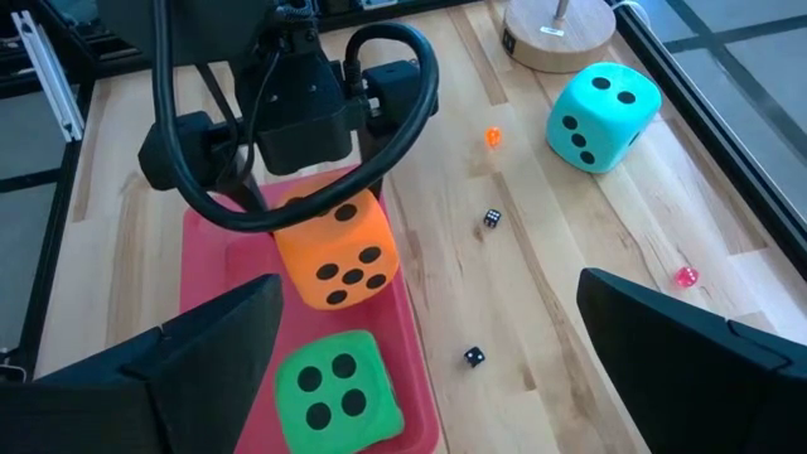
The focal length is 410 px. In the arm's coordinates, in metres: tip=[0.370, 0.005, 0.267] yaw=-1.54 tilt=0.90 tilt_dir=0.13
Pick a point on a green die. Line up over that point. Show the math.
Green die: at (341, 414)
Going straight down, the gripper lands at: (452, 412)
Error right in the image ≈ -0.074 m
Error up in the image ≈ -0.009 m
Image right, in the arm's axes = (cos(yaw), sin(yaw)) = (cos(-1.54), sin(-1.54)) = (0.031, -1.000)
Image up, in the arm's axes = (-sin(yaw), cos(yaw)) = (1.000, 0.031)
Move = error right * image right + error up * image up = -0.074 * (0.031, -1.000) + (-0.009) * (1.000, 0.031) = (-0.011, 0.074) m
Target = tip + move = (0.370, 0.005) + (-0.011, 0.074) = (0.359, 0.079) m
Distance to move = sqrt((-0.011)^2 + 0.074^2) = 0.075 m
Lined up to begin with (within 0.02 m)? 0.075 >= 0.02, so no
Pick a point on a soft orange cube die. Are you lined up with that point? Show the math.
Soft orange cube die: at (337, 246)
Going straight down, the gripper lands at: (452, 412)
Error right in the image ≈ -0.072 m
Error up in the image ≈ 0.091 m
Image right, in the arm's axes = (cos(yaw), sin(yaw)) = (cos(-1.54), sin(-1.54)) = (0.031, -1.000)
Image up, in the arm's axes = (-sin(yaw), cos(yaw)) = (1.000, 0.031)
Move = error right * image right + error up * image up = -0.072 * (0.031, -1.000) + 0.091 * (1.000, 0.031) = (0.089, 0.075) m
Target = tip + move = (0.370, 0.005) + (0.089, 0.075) = (0.459, 0.080) m
Distance to move = sqrt(0.089^2 + 0.075^2) = 0.116 m
Lined up (within 0.02 m)? 0.116 >= 0.02, so no
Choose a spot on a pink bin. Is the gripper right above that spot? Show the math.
Pink bin: at (228, 257)
Going straight down, the gripper lands at: (452, 412)
Error right in the image ≈ -0.224 m
Error up in the image ≈ 0.148 m
Image right, in the arm's axes = (cos(yaw), sin(yaw)) = (cos(-1.54), sin(-1.54)) = (0.031, -1.000)
Image up, in the arm's axes = (-sin(yaw), cos(yaw)) = (1.000, 0.031)
Move = error right * image right + error up * image up = -0.224 * (0.031, -1.000) + 0.148 * (1.000, 0.031) = (0.141, 0.229) m
Target = tip + move = (0.370, 0.005) + (0.141, 0.229) = (0.511, 0.234) m
Distance to move = sqrt(0.141^2 + 0.229^2) = 0.269 m
Lined up (within 0.02 m)? 0.269 >= 0.02, so no
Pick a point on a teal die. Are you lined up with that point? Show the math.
Teal die: at (609, 101)
Going straight down, the gripper lands at: (452, 412)
Error right in the image ≈ 0.166 m
Error up in the image ≈ 0.265 m
Image right, in the arm's axes = (cos(yaw), sin(yaw)) = (cos(-1.54), sin(-1.54)) = (0.031, -1.000)
Image up, in the arm's axes = (-sin(yaw), cos(yaw)) = (1.000, 0.031)
Move = error right * image right + error up * image up = 0.166 * (0.031, -1.000) + 0.265 * (1.000, 0.031) = (0.270, -0.158) m
Target = tip + move = (0.370, 0.005) + (0.270, -0.158) = (0.640, -0.153) m
Distance to move = sqrt(0.270^2 + (-0.158)^2) = 0.313 m
Lined up (within 0.02 m)? 0.313 >= 0.02, so no
